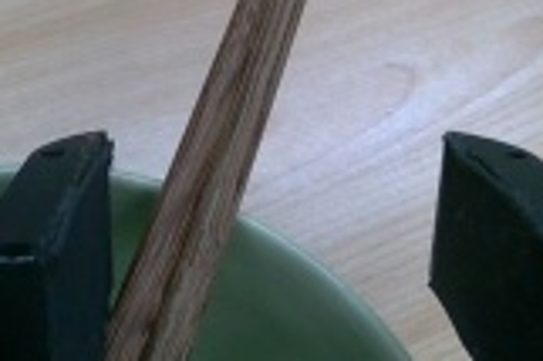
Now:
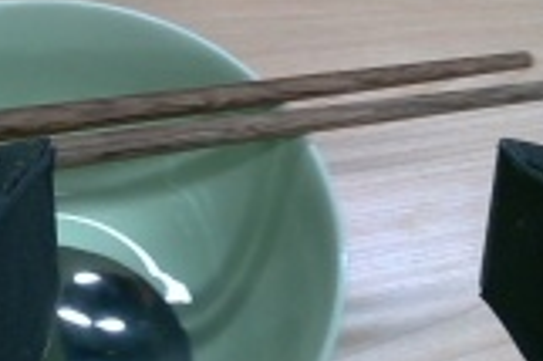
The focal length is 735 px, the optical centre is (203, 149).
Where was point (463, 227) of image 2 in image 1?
out of view
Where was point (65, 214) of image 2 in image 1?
out of view
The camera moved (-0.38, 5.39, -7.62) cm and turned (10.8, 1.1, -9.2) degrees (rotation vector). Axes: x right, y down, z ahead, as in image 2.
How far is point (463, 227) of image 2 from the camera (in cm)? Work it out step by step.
Same point in image 1: out of view, so can't triangulate
Depth by eye ≈ 24.9 cm
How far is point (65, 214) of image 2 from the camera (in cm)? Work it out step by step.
Same point in image 1: out of view, so can't triangulate
Depth by eye ≈ 21.0 cm
